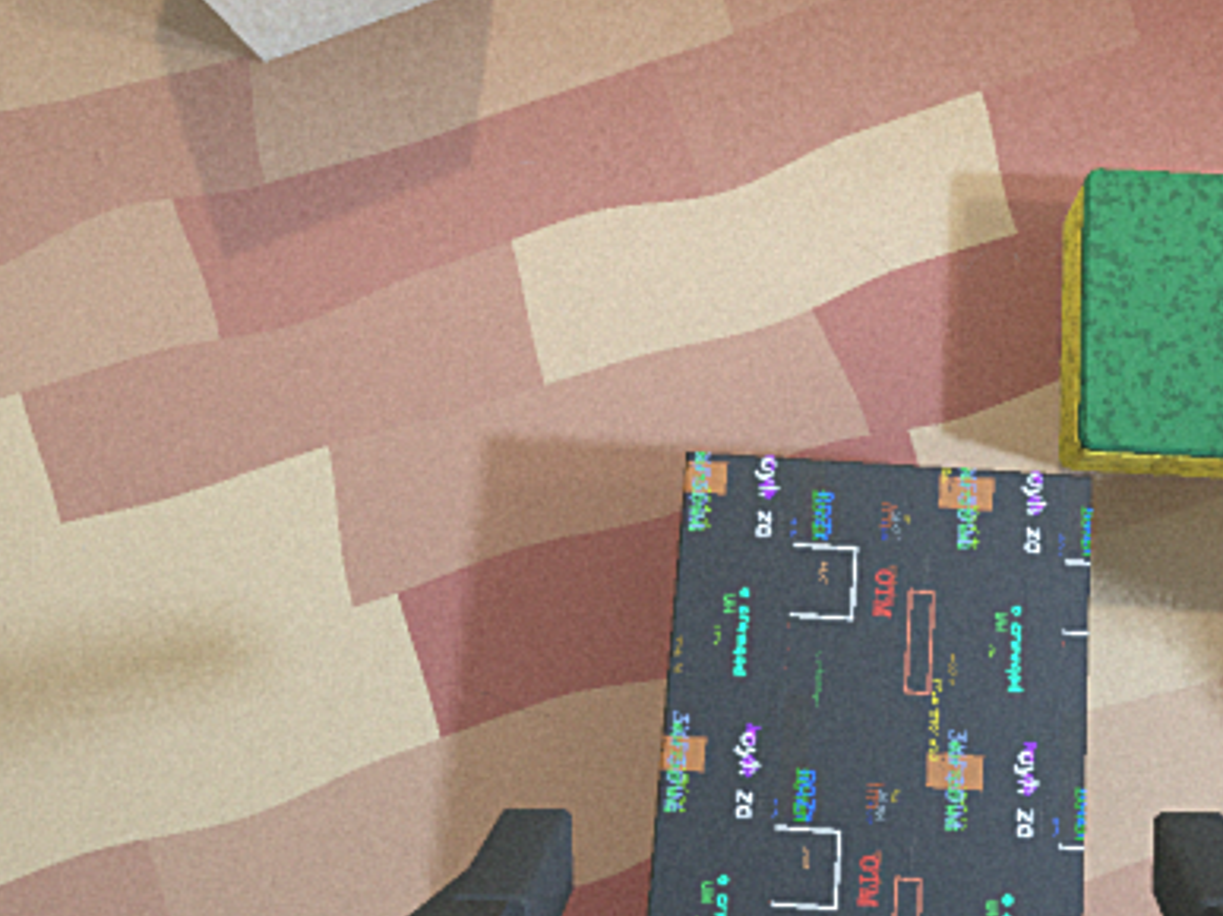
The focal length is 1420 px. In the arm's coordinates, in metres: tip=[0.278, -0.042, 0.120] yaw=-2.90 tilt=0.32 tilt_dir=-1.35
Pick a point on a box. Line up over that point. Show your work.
Box: pixel (870, 784)
Spot straight below the gripper: (856, 779)
Error right in the image ≈ 0.003 m
Error up in the image ≈ -0.001 m
Image right, in the arm's axes = (cos(yaw), sin(yaw)) = (cos(-2.90), sin(-2.90)) = (-0.971, -0.239)
Image up, in the arm's axes = (-sin(yaw), cos(yaw)) = (0.239, -0.971)
Move = error right × image right + error up × image up = 0.003 × (-0.971, -0.239) + (-0.001) × (0.239, -0.971) = (-0.003, 0.000) m
Goal = tip + move = (0.278, -0.042) + (-0.003, 0.000) = (0.275, -0.042) m
Length of the move = √((-0.003)² + 0.000²) = 0.003 m
Lined up already (within 0.02 m)? 0.003 < 0.02, so yes
